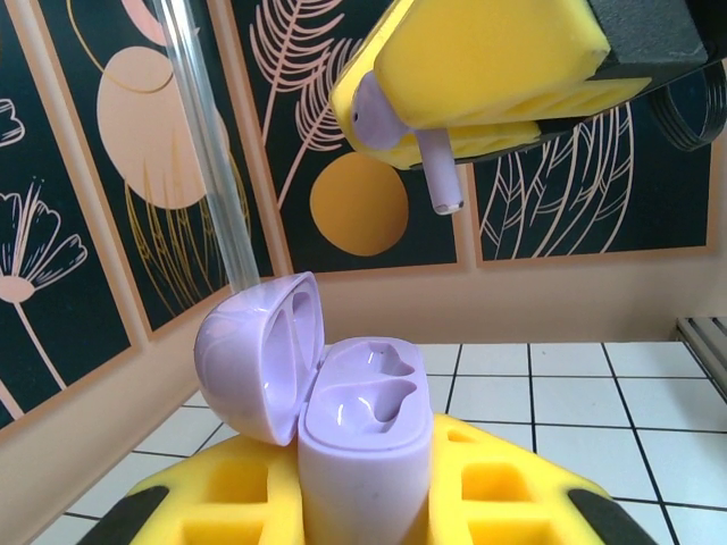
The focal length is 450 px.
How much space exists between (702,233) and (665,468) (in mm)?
372

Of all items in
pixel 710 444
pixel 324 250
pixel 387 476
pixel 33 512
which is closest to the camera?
pixel 387 476

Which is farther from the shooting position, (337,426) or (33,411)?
(33,411)

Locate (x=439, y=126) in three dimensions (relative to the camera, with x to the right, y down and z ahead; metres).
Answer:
(0.015, -0.029, 0.088)

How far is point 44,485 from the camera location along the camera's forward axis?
20.19 inches

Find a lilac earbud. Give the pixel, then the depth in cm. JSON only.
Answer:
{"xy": [429, 159], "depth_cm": 9.0}

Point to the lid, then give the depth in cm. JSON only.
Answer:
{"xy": [252, 362], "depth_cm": 6.4}

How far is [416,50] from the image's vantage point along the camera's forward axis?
0.080 metres

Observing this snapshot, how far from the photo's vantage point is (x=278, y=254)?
85.5 centimetres

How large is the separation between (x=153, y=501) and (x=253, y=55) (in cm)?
79.5

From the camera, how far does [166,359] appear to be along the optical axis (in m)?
0.700

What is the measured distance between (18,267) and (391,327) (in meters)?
0.559

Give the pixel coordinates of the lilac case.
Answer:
(364, 432)

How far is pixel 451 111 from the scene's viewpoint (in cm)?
8.3

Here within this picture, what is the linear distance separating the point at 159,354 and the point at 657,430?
66.0 centimetres

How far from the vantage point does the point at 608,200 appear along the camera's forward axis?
0.648 m

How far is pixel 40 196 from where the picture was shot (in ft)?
1.742

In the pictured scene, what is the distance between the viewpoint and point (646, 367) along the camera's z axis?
56.9cm

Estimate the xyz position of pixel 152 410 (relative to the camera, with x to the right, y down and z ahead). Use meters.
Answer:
(-0.311, 0.202, 0.665)

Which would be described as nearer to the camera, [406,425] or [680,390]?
[406,425]
